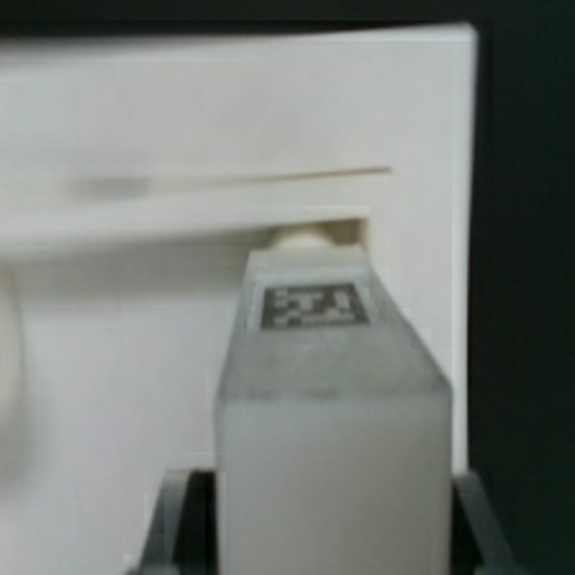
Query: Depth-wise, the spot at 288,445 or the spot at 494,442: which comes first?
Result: The spot at 288,445
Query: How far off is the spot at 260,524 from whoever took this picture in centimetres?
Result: 6.2 centimetres
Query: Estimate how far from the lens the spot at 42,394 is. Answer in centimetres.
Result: 15.1 centimetres
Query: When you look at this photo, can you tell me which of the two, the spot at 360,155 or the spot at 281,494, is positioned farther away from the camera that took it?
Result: The spot at 360,155
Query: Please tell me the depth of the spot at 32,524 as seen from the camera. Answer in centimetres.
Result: 15.8 centimetres
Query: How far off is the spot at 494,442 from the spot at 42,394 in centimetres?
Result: 16.5 centimetres
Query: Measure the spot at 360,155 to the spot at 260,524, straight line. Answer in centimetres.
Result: 6.7 centimetres
